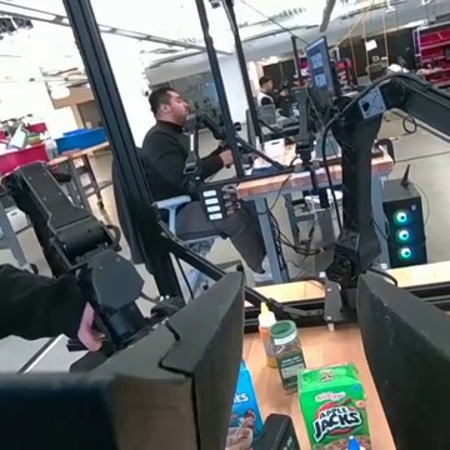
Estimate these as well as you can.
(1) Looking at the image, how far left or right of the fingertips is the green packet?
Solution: To be in line with the green packet, the fingertips should slide 6.3 cm right.
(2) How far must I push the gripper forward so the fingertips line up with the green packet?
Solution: The fingertips would draw even with the green packet after a forward move of 27.4 cm.
